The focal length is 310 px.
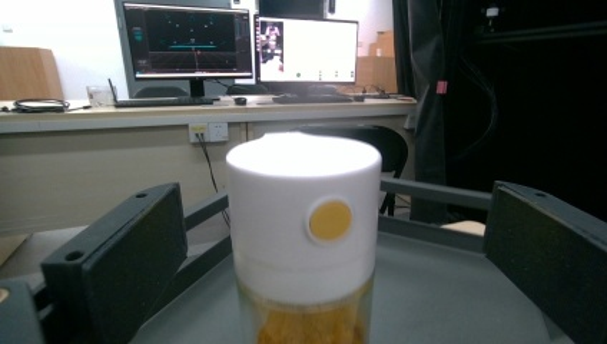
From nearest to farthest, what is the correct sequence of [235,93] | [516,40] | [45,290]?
[45,290] < [516,40] < [235,93]

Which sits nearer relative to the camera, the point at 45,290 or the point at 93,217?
the point at 45,290

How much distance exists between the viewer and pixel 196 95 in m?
1.76

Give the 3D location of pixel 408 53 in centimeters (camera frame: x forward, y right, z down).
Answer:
(182.8, 62.1, -70.1)

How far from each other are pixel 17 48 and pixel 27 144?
7.640 feet

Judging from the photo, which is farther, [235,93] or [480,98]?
[235,93]

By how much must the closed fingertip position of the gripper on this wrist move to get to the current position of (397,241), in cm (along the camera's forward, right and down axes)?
(19.6, 8.4, 6.1)

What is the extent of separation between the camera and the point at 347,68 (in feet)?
6.02

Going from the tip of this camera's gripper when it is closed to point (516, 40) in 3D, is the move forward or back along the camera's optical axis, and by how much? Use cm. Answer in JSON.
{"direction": "forward", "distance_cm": 106.2}

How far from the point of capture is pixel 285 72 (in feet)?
5.78

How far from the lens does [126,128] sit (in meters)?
1.32

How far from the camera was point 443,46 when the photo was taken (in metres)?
1.35

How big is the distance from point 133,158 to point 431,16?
143.6 centimetres

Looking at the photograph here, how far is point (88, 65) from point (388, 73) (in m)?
2.89

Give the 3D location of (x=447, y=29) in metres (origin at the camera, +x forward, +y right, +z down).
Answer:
(1.331, 0.620, -0.617)

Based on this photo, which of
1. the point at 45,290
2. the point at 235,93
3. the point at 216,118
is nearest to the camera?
the point at 45,290

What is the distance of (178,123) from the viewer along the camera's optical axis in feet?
4.54

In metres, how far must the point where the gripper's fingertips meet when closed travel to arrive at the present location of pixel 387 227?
0.23

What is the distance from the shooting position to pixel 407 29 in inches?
68.68

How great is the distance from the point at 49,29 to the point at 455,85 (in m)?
3.57

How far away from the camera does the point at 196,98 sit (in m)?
1.67

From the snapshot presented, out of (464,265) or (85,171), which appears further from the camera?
(85,171)

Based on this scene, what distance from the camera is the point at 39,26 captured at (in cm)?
290.0

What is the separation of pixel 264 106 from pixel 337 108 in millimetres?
382

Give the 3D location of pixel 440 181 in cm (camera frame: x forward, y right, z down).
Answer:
(152.1, 67.0, 4.2)

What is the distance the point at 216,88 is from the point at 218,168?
636 millimetres

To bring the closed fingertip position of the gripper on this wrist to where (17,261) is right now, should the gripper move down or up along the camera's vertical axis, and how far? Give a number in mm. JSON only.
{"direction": "down", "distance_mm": 424}
